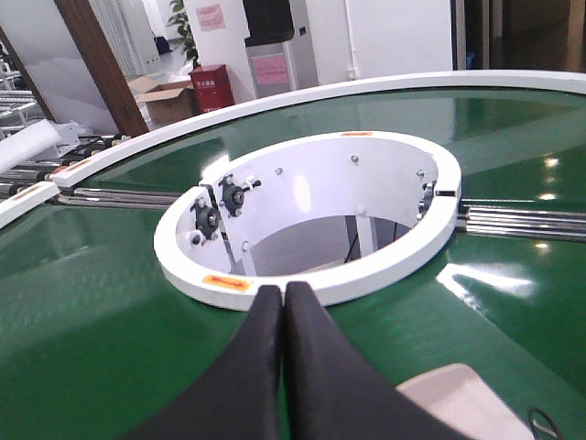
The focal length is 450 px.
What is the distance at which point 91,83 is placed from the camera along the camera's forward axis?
1.827 metres

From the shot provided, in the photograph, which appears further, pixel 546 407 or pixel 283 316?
pixel 546 407

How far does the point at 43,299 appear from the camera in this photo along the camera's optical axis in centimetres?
80.1

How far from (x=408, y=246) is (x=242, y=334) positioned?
1.959ft

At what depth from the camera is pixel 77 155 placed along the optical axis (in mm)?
1758

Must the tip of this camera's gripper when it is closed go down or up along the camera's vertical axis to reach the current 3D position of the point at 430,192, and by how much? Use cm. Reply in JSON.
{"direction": "up", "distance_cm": 4.4}

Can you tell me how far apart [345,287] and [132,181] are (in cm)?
82.9

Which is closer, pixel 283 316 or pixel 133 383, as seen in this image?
pixel 283 316

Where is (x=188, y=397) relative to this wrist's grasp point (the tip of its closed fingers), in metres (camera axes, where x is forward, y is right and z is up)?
(-0.054, -0.014, 0.001)

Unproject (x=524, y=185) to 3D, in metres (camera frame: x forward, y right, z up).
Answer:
(0.822, 0.441, 0.026)

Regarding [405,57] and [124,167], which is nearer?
[124,167]

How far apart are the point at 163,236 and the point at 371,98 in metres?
0.945

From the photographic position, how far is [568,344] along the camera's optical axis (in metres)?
0.499

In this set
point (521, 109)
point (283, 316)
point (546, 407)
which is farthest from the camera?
point (521, 109)

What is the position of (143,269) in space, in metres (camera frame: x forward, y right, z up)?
(0.819, -0.249, -0.125)

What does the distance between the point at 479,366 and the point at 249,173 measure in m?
0.732

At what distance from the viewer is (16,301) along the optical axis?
32.00 inches

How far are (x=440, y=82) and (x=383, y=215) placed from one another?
58.4 cm

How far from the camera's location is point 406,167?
100.7cm

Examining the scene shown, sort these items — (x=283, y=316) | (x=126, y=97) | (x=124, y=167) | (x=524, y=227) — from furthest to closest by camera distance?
(x=126, y=97) → (x=124, y=167) → (x=524, y=227) → (x=283, y=316)

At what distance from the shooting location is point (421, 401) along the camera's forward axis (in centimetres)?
45.3

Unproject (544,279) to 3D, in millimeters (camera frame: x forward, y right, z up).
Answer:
(595, 346, -104)

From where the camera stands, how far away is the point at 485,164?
921mm

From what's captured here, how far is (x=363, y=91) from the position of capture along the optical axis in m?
1.581

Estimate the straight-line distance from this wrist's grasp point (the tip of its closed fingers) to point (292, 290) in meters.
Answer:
0.016

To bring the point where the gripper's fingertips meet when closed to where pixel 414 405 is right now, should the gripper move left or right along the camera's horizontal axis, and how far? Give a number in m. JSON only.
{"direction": "right", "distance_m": 0.019}

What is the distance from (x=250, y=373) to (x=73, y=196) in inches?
50.99
